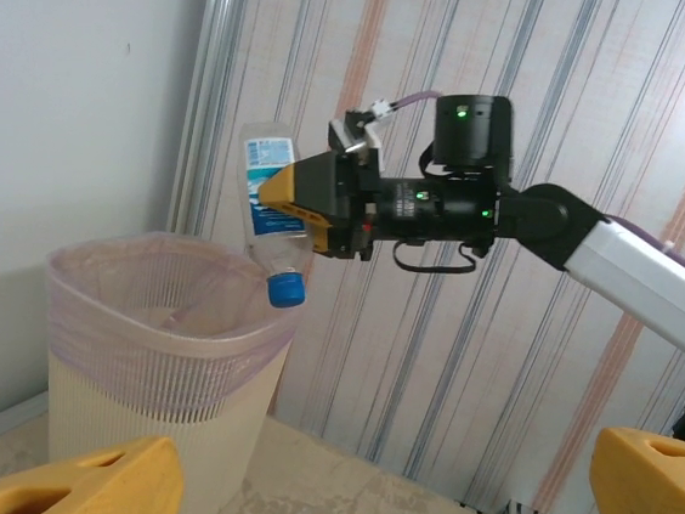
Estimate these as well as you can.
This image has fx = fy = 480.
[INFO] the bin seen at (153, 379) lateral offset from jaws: 21 centimetres left
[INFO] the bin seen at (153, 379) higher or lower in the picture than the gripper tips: higher
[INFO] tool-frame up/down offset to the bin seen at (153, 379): 20 centimetres down
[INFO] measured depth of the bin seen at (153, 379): 44 centimetres
